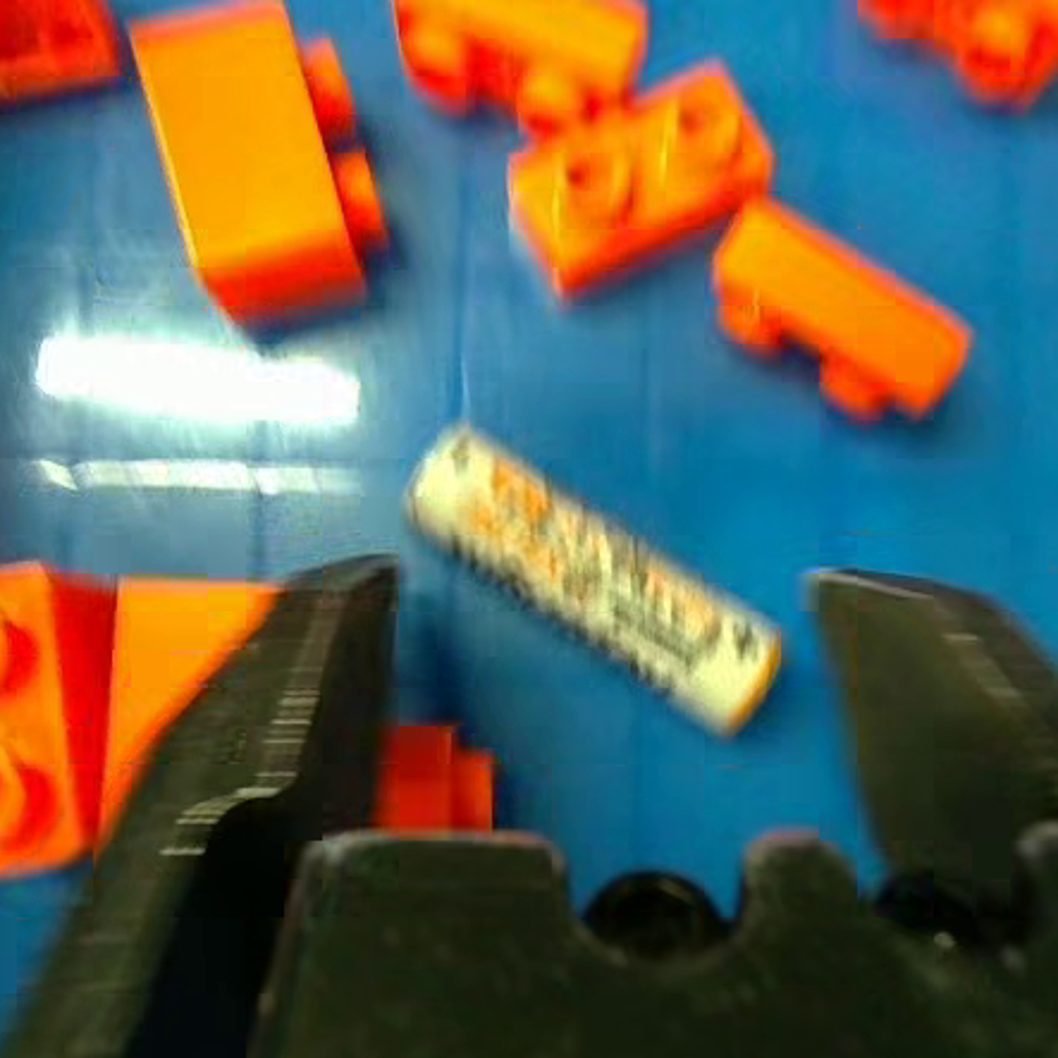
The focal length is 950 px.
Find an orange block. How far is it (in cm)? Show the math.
Pixel: (643, 177)
Edges: (526, 236), (754, 121)
Size in the image = √((754 − 526)² + (236 − 121)²) = 255 px
Physical size ≈ 3.5 cm
Depth = focal length × physical size / size in the image = 950 × 3.5 / 255 = 13.0 cm
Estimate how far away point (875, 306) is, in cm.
11.9
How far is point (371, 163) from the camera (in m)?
0.133
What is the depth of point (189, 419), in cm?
12.6
